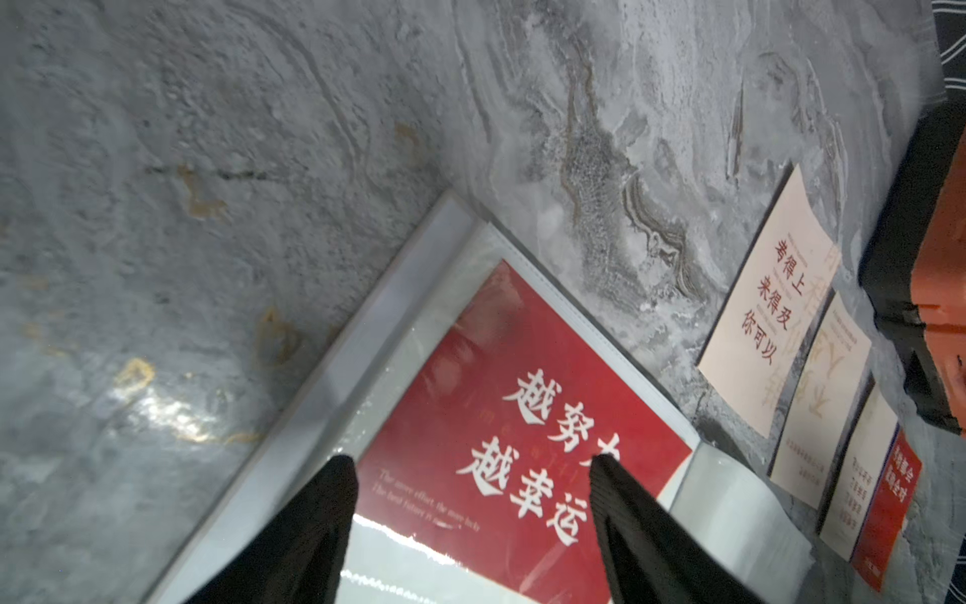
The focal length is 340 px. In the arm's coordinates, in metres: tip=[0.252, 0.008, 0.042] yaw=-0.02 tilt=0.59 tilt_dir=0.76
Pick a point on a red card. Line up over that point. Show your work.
Red card: at (514, 403)
Spot straight below the gripper: (443, 433)
Gap right in the image ≈ 0.029 m
Gap up in the image ≈ 0.005 m
Image right, in the arm's axes = (cos(yaw), sin(yaw)) = (cos(-0.02), sin(-0.02)) = (1.000, -0.020)
Image up, in the arm's axes = (-sin(yaw), cos(yaw)) = (0.020, 1.000)
Move = gap right × image right + gap up × image up = 0.029 × (1.000, -0.020) + 0.005 × (0.020, 1.000) = (0.029, 0.004) m
Target = tip + move = (0.252, 0.008) + (0.029, 0.004) = (0.281, 0.012) m
Distance to move = √(0.029² + 0.004²) = 0.029 m
Lined up before moving (within 0.02 m)? 0.029 ≥ 0.02, so no
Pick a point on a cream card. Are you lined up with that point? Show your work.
Cream card: at (776, 298)
Spot straight below the gripper: (443, 433)
Gap right in the image ≈ 0.239 m
Gap up in the image ≈ 0.033 m
Image right, in the arm's axes = (cos(yaw), sin(yaw)) = (cos(-0.02), sin(-0.02)) = (1.000, -0.020)
Image up, in the arm's axes = (-sin(yaw), cos(yaw)) = (0.020, 1.000)
Move = gap right × image right + gap up × image up = 0.239 × (1.000, -0.020) + 0.033 × (0.020, 1.000) = (0.240, 0.028) m
Target = tip + move = (0.252, 0.008) + (0.240, 0.028) = (0.492, 0.036) m
Distance to move = √(0.240² + 0.028²) = 0.242 m
Lined up (within 0.02 m)? 0.242 ≥ 0.02, so no
